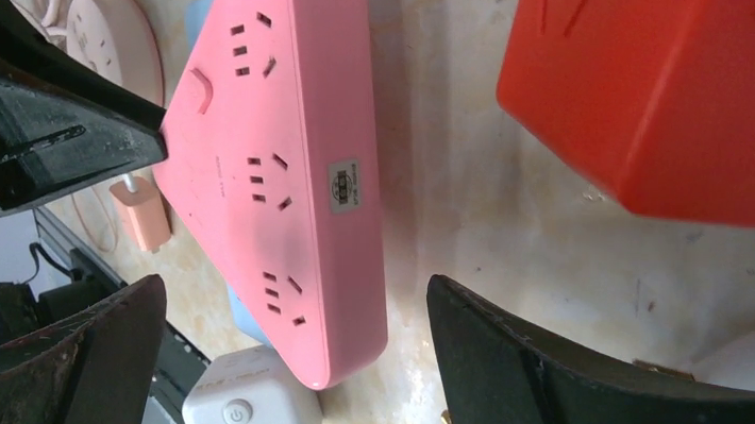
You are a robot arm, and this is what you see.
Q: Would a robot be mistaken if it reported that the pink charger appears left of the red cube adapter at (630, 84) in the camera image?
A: no
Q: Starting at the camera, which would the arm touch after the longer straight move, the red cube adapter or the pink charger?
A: the pink charger
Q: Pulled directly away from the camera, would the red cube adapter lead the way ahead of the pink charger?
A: no
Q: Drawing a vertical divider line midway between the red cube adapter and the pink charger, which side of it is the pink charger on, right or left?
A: left
